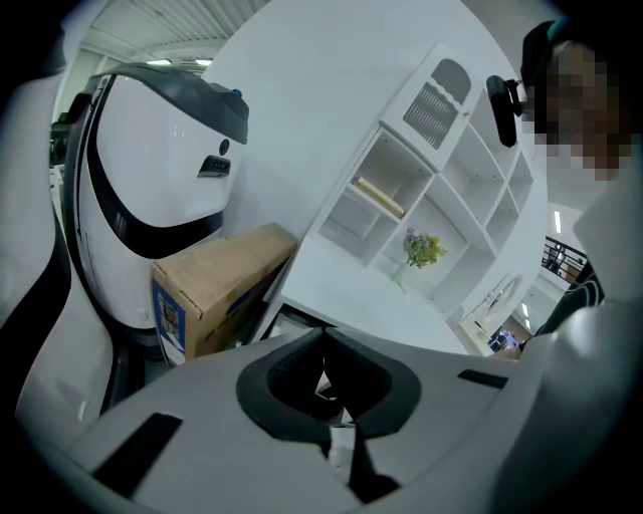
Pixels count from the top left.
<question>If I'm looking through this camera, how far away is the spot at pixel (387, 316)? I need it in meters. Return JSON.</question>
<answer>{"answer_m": 0.418}</answer>
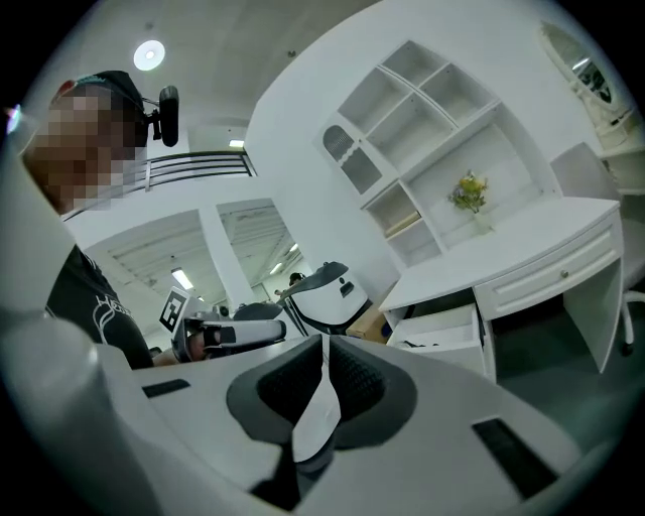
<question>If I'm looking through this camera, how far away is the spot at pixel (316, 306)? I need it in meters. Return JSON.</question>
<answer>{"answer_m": 1.051}</answer>
